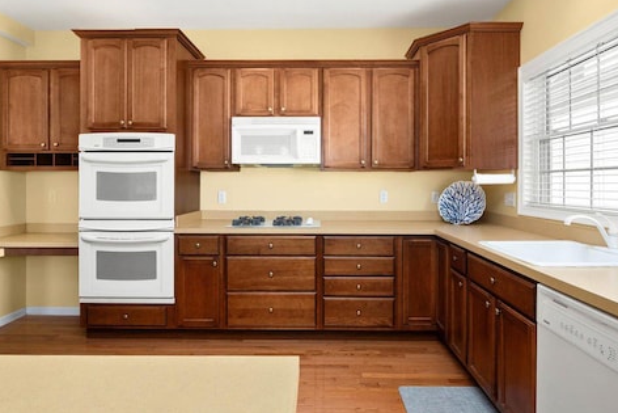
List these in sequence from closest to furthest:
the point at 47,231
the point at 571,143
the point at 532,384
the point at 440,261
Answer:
1. the point at 532,384
2. the point at 571,143
3. the point at 440,261
4. the point at 47,231

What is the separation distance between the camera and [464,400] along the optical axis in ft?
8.05

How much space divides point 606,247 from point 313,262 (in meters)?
1.90

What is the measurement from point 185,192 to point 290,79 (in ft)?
4.30

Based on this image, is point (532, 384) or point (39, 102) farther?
point (39, 102)

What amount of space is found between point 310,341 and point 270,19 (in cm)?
272

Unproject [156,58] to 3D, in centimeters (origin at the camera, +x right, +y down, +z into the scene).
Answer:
(-119, -116, 324)

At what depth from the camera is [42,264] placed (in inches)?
157

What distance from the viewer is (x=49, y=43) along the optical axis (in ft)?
12.8

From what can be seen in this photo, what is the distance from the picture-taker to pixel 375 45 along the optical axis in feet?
12.4

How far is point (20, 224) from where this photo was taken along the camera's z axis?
390 cm

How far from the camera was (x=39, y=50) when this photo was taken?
12.8 feet

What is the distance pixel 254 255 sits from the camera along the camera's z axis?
3318 millimetres

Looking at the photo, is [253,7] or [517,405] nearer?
[517,405]

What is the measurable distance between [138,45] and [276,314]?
2.36 meters

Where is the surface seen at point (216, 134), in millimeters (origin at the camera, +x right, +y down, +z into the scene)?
(-792, -625, 3597)

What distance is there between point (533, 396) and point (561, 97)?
182 cm

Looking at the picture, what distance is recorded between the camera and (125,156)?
323 cm

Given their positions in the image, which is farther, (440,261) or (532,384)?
(440,261)

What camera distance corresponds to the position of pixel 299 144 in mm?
3490

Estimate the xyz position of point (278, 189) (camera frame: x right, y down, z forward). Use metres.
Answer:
(-0.28, -0.16, 3.90)

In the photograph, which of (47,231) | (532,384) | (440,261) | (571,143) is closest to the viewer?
(532,384)

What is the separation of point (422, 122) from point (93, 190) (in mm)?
2683
